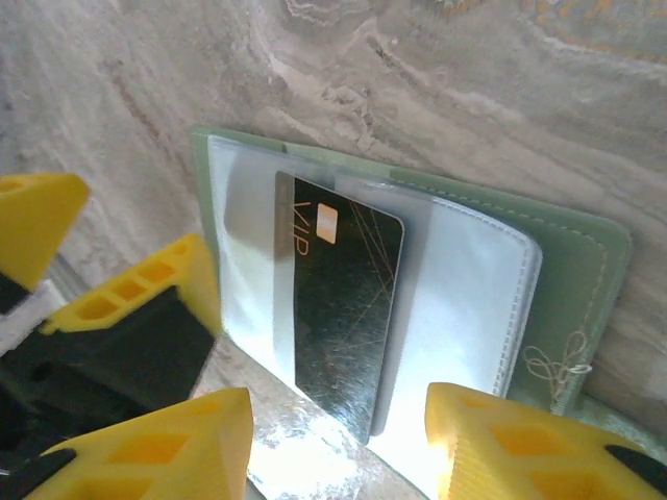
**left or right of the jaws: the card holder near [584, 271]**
Right for the card holder near [584, 271].

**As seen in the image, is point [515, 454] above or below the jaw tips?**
Point [515, 454] appears below the jaw tips in the image.

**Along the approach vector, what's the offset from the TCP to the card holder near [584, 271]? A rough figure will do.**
7 mm in the pointing direction.

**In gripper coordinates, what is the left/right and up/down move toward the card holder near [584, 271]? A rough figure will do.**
The gripper should go 53 mm to the right and 31 mm up.

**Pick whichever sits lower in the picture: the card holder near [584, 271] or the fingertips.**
In the picture, the fingertips appear lower than the card holder near [584, 271].

